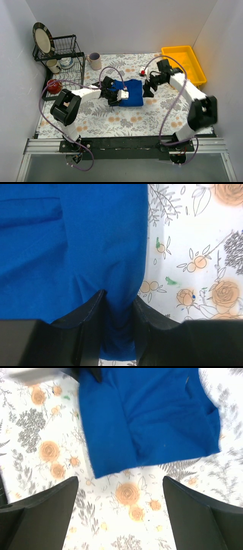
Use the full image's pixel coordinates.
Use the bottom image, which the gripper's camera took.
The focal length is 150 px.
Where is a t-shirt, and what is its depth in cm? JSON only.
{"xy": [151, 417], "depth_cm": 26.0}
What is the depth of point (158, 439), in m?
0.256
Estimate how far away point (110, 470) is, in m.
0.235
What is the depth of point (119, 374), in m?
0.264
